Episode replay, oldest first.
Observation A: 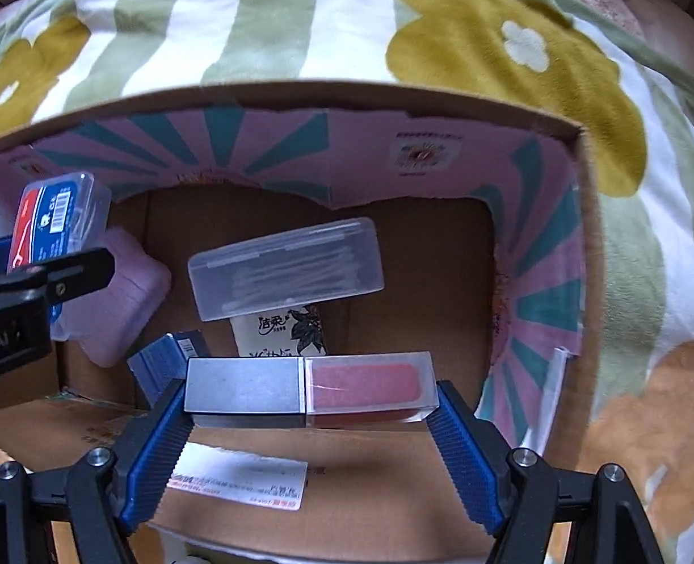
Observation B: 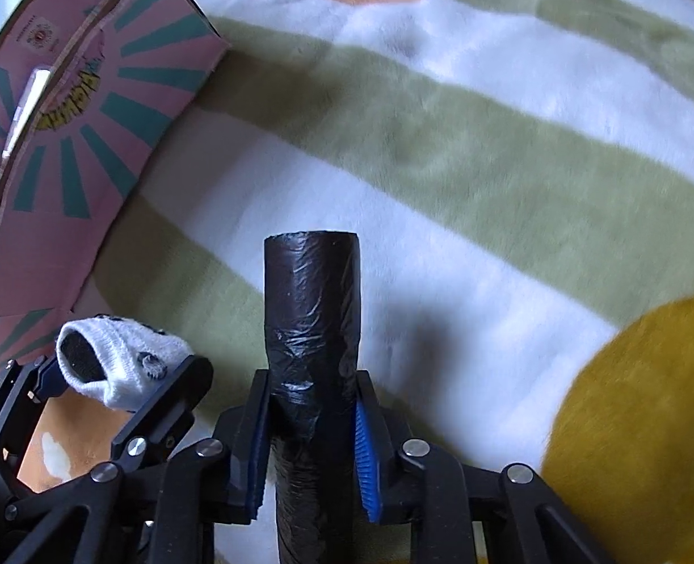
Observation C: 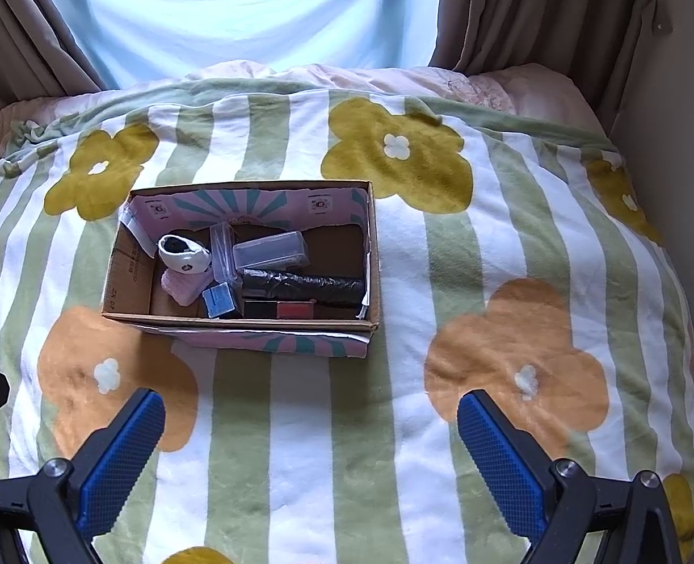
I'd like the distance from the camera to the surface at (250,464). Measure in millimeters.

Approximately 348 mm

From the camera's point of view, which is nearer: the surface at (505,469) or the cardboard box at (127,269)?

The surface at (505,469)

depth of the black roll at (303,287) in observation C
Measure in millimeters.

Approximately 413 mm

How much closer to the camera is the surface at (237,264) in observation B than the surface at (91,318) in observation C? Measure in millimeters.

227 mm

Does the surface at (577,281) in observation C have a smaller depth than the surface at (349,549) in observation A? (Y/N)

N

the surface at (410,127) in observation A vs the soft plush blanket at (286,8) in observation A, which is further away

The soft plush blanket at (286,8) in observation A

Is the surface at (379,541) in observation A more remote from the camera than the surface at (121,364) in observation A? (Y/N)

N

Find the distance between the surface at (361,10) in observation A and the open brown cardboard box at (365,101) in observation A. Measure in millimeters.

Approximately 214 mm

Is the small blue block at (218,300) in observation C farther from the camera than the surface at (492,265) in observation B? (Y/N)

Y

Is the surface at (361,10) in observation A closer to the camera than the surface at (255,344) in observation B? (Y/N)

N

